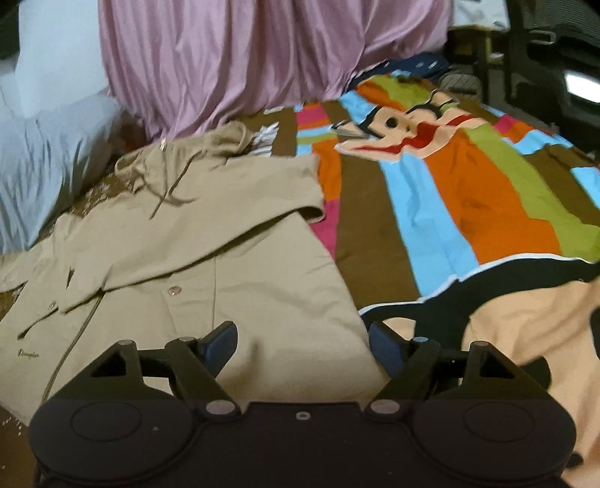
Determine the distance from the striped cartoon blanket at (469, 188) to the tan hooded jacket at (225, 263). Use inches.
11.5
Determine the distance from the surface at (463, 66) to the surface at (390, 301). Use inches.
45.7
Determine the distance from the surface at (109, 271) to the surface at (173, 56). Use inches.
39.9
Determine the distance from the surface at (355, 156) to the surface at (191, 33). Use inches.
33.2
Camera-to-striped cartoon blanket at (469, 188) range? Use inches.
11.3
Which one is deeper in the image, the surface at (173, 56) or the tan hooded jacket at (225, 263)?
surface at (173, 56)
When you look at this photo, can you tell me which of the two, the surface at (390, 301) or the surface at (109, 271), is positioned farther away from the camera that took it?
surface at (109, 271)
